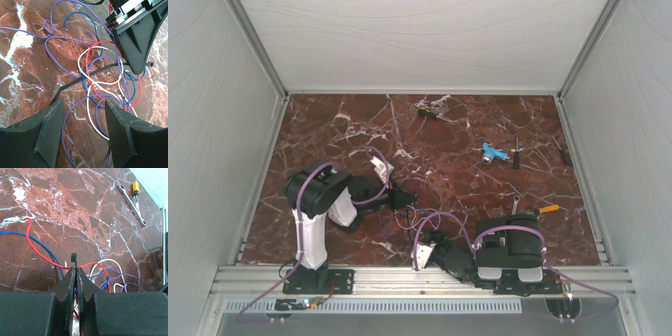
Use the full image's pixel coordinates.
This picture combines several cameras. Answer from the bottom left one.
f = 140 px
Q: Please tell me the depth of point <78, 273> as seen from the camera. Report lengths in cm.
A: 12 cm
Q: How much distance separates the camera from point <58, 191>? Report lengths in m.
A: 0.22 m
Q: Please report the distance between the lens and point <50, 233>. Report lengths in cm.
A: 17 cm
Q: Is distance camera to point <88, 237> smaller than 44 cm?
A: Yes
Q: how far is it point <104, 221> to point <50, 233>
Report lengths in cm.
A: 13 cm
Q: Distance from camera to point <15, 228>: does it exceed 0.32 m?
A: No
